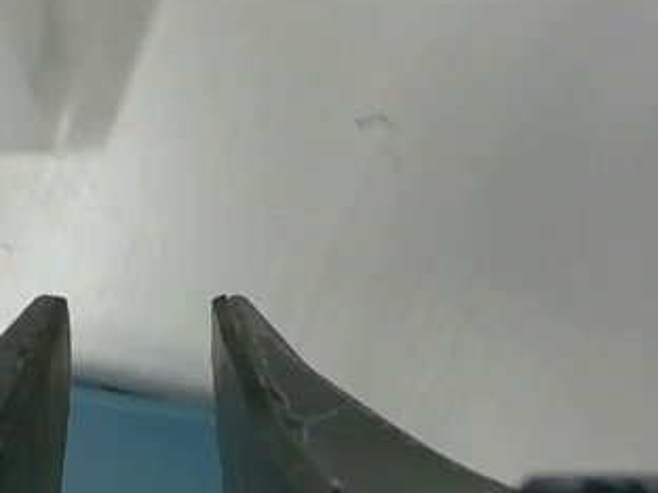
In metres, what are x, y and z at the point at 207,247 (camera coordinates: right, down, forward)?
(-0.038, 0.000, 0.279)

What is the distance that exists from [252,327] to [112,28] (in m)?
0.174

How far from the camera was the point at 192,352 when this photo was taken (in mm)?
282

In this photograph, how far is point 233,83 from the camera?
0.899 feet

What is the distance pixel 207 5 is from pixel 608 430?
17.0 centimetres

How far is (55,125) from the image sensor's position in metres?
0.275

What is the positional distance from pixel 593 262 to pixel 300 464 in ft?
0.697

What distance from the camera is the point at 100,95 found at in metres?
0.274

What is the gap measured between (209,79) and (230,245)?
5.1cm

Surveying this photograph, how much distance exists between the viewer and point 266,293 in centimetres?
28.0

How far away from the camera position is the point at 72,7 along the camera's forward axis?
0.890 feet

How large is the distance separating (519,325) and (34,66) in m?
0.161

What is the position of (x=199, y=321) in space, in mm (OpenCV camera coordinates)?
(-41, 23, 281)

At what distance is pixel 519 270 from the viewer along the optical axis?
0.279 metres

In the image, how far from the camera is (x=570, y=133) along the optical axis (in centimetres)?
27.6

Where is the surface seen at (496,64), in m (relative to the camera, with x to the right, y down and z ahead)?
(0.046, -0.053, 0.274)

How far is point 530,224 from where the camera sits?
278 mm

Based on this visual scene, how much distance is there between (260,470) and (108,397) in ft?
0.647
